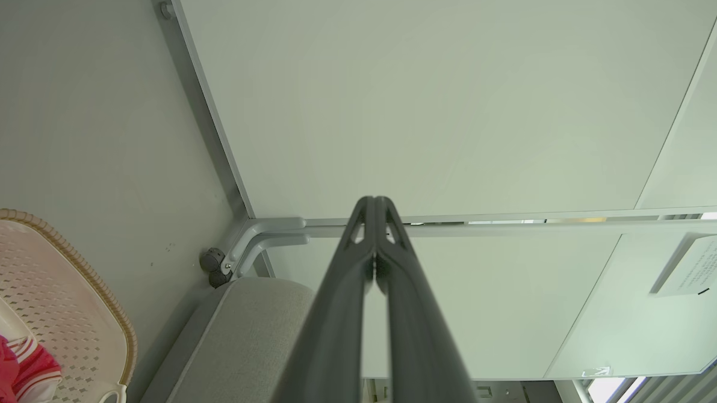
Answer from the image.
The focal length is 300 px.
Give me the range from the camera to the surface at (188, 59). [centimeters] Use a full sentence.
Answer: Measured from the camera, the surface at (188, 59) is 74.3 centimeters away.
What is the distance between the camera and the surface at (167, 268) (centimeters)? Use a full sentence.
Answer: Seen from the camera, the surface at (167, 268) lies at a depth of 67.9 centimeters.
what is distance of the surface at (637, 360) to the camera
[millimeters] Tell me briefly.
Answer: The surface at (637, 360) sits 1266 millimeters from the camera.
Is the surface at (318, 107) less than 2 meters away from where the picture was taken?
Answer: yes
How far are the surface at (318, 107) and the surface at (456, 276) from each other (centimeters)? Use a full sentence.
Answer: The segment joining the surface at (318, 107) and the surface at (456, 276) has a length of 72.2 centimeters.
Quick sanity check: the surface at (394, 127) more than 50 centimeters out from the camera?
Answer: yes
